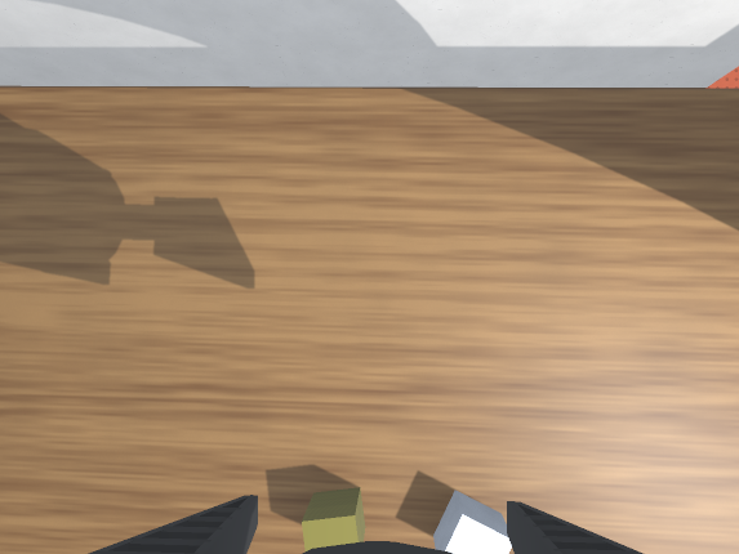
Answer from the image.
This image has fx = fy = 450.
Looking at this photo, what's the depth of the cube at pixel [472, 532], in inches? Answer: That's 9 in.
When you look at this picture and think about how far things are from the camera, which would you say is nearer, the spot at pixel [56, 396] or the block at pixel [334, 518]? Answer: the block at pixel [334, 518]
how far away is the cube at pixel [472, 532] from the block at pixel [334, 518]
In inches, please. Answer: Around 3 in, point to point.
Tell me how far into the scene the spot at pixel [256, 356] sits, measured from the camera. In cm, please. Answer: Its depth is about 28 cm.
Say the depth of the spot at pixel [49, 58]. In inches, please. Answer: Looks like 29 in.
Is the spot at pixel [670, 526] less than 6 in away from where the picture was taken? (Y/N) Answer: N.
